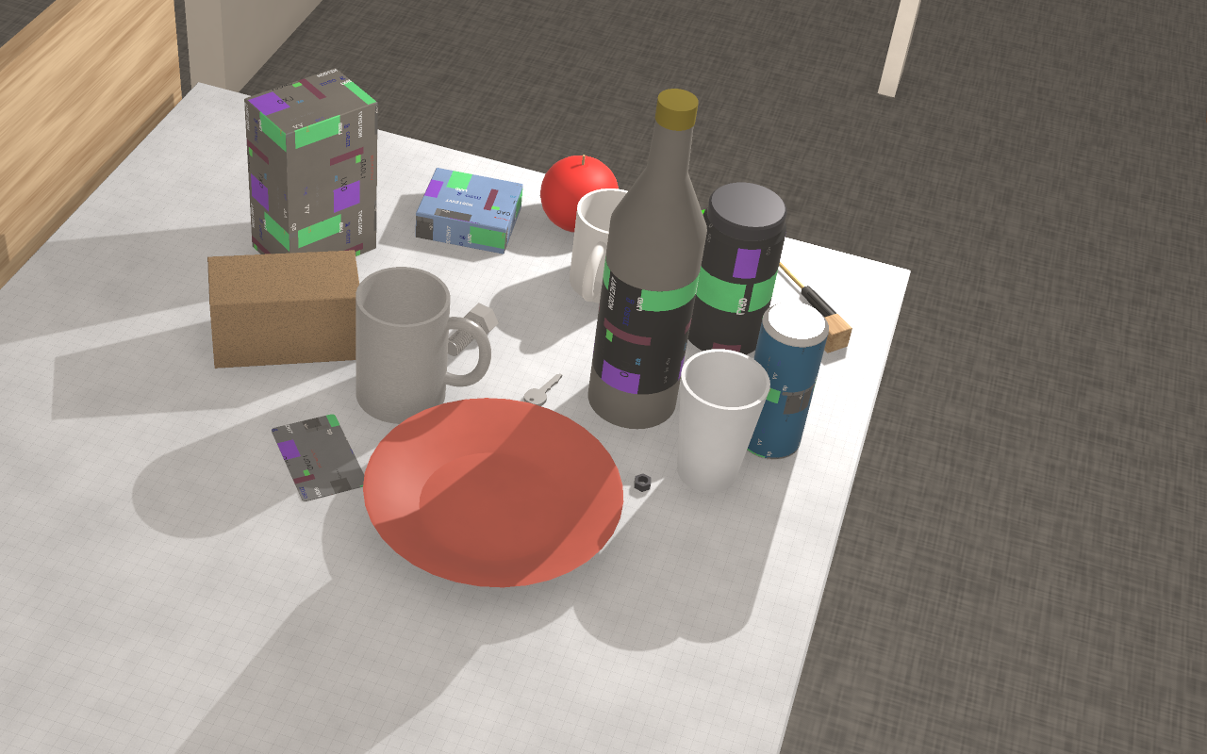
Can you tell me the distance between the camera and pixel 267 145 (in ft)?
4.602

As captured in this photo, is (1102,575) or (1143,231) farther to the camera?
(1143,231)

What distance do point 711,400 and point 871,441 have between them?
1.011m

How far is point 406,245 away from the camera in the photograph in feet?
5.030

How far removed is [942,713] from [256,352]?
3.289 feet

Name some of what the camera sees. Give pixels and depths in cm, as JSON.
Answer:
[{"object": "bottle", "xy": [650, 279], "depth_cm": 127.4}]

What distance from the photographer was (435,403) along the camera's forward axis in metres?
1.364

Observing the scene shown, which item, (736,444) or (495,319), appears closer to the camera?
(736,444)

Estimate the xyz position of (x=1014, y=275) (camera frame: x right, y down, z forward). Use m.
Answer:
(0.653, -0.161, 2.621)

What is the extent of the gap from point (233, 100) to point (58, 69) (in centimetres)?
22.9

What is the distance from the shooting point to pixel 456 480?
131.3 centimetres

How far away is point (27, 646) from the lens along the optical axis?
3.802 feet

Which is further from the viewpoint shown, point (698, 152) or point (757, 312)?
point (698, 152)

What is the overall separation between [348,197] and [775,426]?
0.434 metres

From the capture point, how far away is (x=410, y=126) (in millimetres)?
2757

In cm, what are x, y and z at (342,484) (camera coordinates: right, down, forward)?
(-20.6, 8.5, 130.1)

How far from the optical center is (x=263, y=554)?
48.88 inches

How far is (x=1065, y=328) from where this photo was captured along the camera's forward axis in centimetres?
253.4
